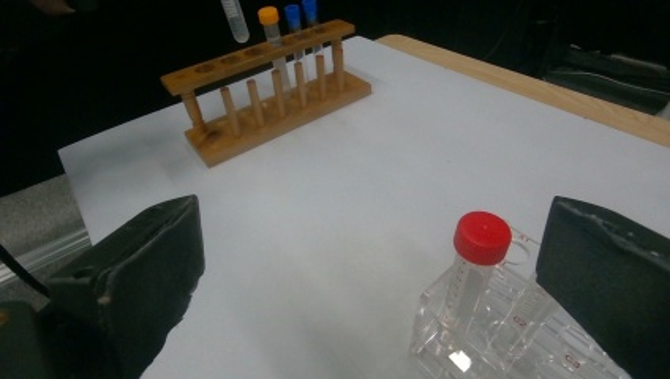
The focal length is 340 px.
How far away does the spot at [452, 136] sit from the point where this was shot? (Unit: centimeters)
39.1 cm.
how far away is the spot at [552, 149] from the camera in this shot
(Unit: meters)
0.363 m.
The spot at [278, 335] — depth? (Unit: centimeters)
23.7 cm.
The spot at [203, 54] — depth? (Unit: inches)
42.1 in.
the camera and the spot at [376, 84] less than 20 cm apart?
No.
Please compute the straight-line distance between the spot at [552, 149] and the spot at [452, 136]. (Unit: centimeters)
10.2 cm.
